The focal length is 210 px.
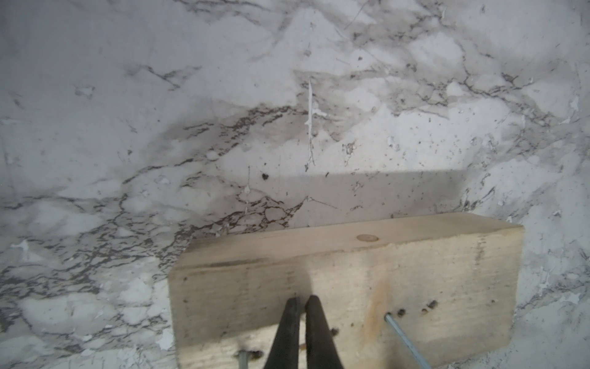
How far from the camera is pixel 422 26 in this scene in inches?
4.45

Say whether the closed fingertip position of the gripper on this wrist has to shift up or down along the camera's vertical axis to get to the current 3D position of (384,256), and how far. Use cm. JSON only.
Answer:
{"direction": "up", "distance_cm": 2.1}

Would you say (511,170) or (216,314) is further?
(511,170)

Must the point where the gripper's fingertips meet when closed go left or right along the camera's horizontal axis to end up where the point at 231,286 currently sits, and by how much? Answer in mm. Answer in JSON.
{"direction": "left", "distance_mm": 26}

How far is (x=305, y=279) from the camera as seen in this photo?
3.46 inches

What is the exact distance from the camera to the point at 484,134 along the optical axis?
135 millimetres

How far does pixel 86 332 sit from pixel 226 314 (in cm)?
8.3

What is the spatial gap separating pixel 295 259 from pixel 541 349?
0.892 feet

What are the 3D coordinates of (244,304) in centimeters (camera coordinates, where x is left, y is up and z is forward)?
(2.1, -4.4, 8.3)

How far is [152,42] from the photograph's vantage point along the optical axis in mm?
89

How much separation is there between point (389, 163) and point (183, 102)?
0.113m

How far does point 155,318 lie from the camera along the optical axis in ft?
0.359

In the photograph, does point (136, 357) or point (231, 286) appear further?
point (136, 357)

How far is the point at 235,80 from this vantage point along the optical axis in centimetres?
9.8

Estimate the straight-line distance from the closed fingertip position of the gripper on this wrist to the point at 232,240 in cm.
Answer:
4.2

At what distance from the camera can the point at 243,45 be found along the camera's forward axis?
0.096 m

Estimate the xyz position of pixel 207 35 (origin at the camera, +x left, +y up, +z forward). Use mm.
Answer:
(40, 64, 93)

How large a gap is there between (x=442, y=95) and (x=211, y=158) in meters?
0.136

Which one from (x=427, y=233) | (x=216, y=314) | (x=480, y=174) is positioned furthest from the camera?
(x=480, y=174)

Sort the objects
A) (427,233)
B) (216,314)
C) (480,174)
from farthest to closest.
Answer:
(480,174) → (427,233) → (216,314)

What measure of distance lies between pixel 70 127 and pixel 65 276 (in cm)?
6.5

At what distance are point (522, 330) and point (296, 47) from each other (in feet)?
0.909

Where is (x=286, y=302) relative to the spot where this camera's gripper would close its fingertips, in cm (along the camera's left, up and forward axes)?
(0.5, 0.5, -0.8)

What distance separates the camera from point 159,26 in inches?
3.48

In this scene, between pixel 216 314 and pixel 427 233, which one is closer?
pixel 216 314

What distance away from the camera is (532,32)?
12.9 centimetres

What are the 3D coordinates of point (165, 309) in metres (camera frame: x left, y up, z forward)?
(0.070, -0.060, 0.110)
